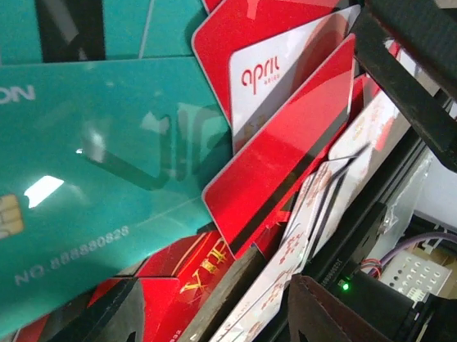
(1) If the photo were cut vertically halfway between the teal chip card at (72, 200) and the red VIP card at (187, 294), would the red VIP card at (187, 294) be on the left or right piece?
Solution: right
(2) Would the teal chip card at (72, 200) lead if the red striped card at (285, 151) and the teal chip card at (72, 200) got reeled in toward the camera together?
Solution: yes
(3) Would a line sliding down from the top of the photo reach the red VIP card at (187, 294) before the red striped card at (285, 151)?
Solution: no
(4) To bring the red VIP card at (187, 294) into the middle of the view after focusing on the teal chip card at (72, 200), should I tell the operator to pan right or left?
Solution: right
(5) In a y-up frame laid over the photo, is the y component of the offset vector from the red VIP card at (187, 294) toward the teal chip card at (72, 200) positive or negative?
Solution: positive
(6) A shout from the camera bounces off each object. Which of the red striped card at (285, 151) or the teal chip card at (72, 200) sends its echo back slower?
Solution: the red striped card
